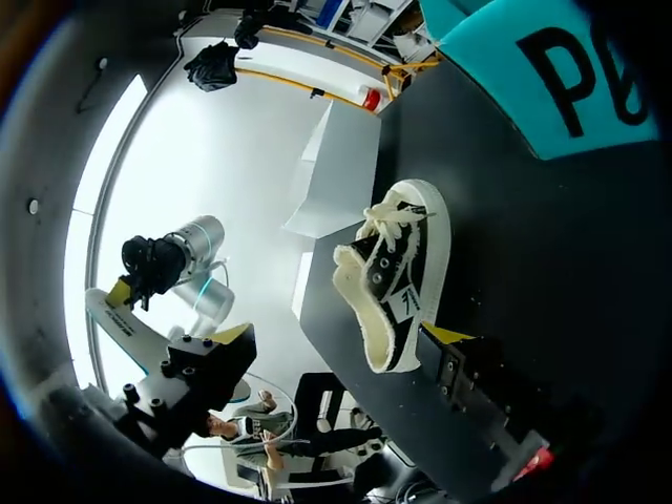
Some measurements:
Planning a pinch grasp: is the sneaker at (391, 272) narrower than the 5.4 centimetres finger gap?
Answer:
no
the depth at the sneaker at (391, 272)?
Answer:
22.8 centimetres
